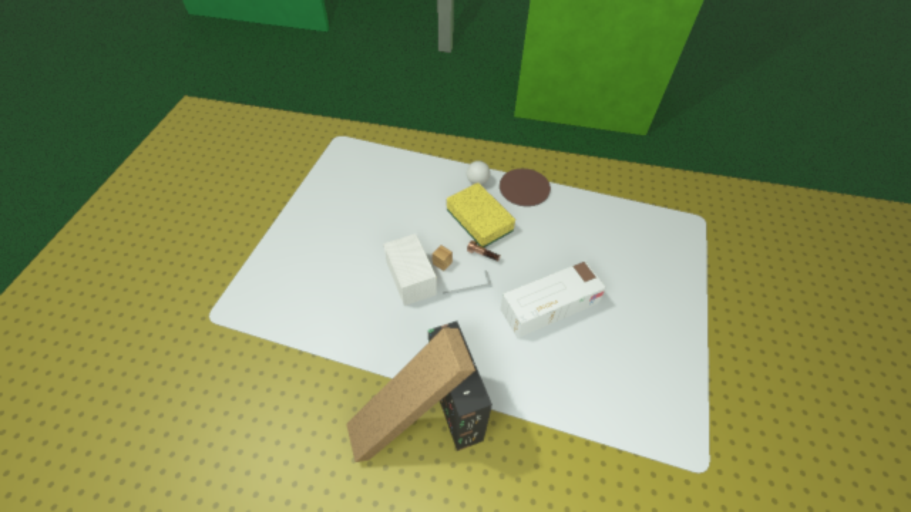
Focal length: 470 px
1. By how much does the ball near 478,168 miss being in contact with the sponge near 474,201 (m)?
0.01 metres.
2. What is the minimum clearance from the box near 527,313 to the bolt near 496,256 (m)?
0.07 metres.
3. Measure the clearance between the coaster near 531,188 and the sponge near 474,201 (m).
0.03 metres.
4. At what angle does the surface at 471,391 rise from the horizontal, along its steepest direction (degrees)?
0 degrees.
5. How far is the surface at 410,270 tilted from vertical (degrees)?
90 degrees.
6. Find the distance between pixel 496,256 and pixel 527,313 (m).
0.12 metres.
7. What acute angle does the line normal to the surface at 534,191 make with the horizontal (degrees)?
90 degrees.
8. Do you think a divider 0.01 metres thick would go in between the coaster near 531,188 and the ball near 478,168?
Yes.
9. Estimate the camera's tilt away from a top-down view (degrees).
36 degrees.
